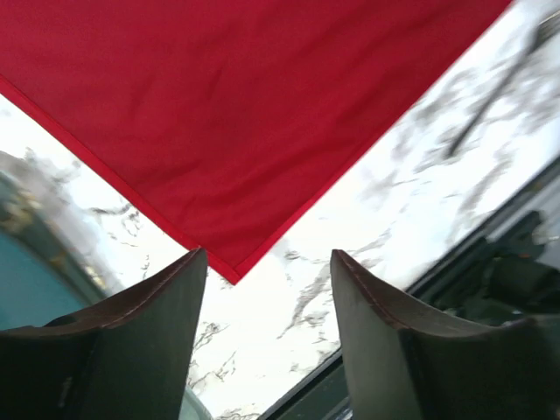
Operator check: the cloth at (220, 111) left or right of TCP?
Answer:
left
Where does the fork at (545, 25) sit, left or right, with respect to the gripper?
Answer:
right
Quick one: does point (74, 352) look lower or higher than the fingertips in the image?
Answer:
lower
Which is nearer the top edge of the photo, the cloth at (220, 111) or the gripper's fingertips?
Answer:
the cloth at (220, 111)
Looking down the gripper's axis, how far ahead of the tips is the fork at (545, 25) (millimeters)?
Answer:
313 millimeters
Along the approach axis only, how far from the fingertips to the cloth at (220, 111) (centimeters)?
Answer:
13.4 centimeters
